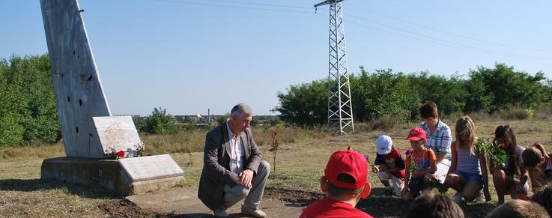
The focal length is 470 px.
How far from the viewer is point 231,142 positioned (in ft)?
15.8

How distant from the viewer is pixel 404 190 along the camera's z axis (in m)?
5.35

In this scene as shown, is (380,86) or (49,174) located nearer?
(49,174)

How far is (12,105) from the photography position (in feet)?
103

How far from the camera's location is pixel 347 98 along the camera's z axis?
33879 mm

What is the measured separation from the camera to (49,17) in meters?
8.43

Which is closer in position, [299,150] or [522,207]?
[522,207]

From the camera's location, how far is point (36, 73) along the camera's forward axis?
3909 centimetres

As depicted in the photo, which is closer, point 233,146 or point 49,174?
point 233,146

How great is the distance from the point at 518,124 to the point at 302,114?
20558mm

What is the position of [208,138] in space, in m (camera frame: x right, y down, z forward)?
(-0.67, 0.29, 4.68)

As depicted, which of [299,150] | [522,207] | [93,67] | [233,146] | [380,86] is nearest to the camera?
[522,207]

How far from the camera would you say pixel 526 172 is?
16.3 ft

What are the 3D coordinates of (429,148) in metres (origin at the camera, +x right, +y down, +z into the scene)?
(1.82, 0.47, 5.56)

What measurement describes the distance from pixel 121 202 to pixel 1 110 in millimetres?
28237

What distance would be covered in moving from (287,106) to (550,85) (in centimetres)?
2254

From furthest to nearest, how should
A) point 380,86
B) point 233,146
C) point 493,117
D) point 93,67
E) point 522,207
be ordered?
point 380,86 → point 493,117 → point 93,67 → point 233,146 → point 522,207

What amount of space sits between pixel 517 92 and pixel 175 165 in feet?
119

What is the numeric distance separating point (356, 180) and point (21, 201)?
504 cm

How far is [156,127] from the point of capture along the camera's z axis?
34046 mm

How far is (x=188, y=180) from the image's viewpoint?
23.6 ft

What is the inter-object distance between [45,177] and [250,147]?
476 centimetres

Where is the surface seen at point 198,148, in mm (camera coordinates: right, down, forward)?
(-3371, 1736, 20546)
